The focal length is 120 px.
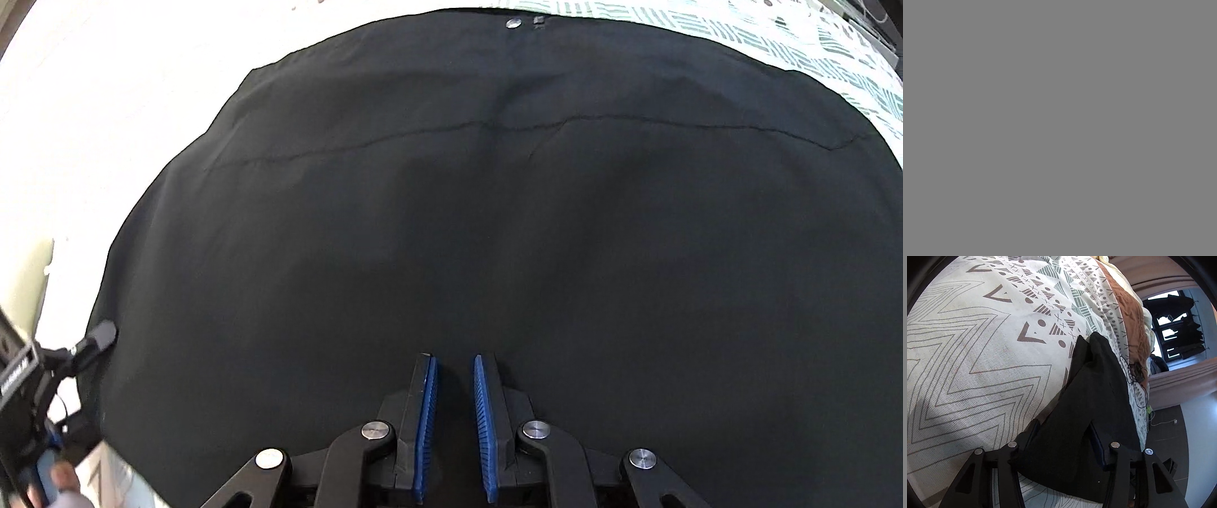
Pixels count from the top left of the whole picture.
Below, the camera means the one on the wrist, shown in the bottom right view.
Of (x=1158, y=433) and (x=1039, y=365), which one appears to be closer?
(x=1039, y=365)

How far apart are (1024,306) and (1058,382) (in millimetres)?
124

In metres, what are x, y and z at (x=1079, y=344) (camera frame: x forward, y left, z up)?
(0.214, -0.031, 0.089)

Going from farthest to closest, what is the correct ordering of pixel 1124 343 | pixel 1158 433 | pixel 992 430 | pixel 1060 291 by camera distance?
pixel 1158 433 → pixel 1124 343 → pixel 1060 291 → pixel 992 430

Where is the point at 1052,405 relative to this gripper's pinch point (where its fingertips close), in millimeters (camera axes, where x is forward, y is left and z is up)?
(-2, 11, 18)

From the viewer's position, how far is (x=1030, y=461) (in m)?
0.068

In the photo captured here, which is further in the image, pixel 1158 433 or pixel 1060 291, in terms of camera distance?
pixel 1158 433

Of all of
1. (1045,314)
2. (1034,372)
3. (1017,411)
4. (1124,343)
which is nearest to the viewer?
(1017,411)

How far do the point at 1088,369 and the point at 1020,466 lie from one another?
0.146 m

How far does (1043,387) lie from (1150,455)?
0.115 meters

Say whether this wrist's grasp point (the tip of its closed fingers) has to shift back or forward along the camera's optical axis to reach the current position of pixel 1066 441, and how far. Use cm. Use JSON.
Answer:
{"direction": "back", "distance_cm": 3.9}

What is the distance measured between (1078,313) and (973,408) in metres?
0.349

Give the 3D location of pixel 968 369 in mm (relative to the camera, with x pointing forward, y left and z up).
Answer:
(67, 70, 16)

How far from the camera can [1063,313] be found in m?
0.221

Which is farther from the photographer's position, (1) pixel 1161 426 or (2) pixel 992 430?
(1) pixel 1161 426

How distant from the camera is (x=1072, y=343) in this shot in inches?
8.13

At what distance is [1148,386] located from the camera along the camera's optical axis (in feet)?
3.578

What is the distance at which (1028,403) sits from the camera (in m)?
0.106

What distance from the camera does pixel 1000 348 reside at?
9.3cm

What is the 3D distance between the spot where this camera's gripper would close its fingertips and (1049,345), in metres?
0.097

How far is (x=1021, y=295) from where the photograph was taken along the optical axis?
133mm

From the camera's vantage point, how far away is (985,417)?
0.072 m

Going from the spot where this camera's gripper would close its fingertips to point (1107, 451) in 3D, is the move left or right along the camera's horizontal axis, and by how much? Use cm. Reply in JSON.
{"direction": "right", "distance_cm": 3.1}

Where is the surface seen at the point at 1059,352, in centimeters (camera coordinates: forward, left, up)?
(16.2, 0.5, 5.4)

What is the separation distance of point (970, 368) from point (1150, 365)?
232.5 cm

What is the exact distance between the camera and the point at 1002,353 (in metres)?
0.094

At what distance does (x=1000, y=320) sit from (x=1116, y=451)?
0.513ft
